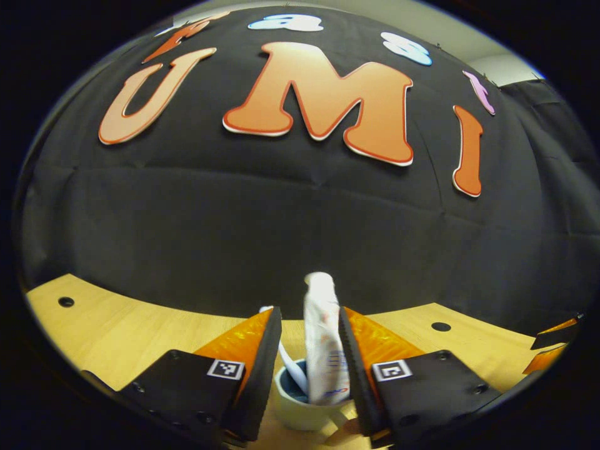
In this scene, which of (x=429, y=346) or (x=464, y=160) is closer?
(x=429, y=346)

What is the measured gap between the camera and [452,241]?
45.6 cm

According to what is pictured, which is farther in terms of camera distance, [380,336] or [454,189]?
[454,189]

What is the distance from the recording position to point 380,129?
0.369m

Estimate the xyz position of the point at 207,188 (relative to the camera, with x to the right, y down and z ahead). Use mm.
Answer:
(-165, -74, 323)

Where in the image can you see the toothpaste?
[324, 337]

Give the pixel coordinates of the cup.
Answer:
(301, 409)

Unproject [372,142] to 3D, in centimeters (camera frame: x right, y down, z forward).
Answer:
(15.1, -19.8, 36.9)

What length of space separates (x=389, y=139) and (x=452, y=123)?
0.321 metres

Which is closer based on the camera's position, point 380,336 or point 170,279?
point 380,336

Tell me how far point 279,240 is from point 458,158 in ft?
1.878

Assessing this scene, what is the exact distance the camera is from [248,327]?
0.351ft

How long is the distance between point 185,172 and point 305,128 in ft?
0.803

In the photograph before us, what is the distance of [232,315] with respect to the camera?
351 mm

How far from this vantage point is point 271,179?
0.344 metres

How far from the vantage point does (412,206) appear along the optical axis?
1.340 feet

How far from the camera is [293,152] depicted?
34.6cm

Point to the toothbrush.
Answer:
[291,362]

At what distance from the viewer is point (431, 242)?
17.10 inches

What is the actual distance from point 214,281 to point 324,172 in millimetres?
313
